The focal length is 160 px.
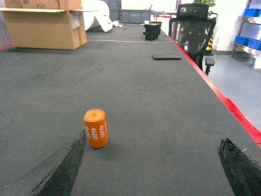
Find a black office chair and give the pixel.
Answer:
[191,28]

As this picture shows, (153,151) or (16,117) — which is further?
(16,117)

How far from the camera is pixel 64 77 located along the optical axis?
0.72 m

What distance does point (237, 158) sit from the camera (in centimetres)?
8.4

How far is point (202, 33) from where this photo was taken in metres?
1.74

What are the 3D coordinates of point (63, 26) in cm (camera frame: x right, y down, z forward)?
(-45.8, -49.2, 106.4)

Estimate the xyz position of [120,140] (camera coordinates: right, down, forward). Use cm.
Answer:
(-3.2, 9.4, 40.0)

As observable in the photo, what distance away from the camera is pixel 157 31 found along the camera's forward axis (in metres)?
1.52

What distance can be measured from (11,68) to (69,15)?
49.0 cm

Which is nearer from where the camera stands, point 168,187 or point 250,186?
point 250,186

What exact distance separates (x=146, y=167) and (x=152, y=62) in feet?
2.35

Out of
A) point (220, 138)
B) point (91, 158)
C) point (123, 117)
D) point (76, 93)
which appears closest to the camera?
point (91, 158)

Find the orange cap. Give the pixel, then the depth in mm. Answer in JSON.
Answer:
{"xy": [95, 128], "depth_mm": 342}

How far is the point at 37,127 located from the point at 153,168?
1.050ft

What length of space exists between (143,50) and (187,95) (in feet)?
2.16

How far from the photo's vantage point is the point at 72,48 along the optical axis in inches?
44.61

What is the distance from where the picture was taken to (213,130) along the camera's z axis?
17.31 inches

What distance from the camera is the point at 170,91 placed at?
641 mm

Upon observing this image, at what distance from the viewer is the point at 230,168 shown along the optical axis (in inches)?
3.46
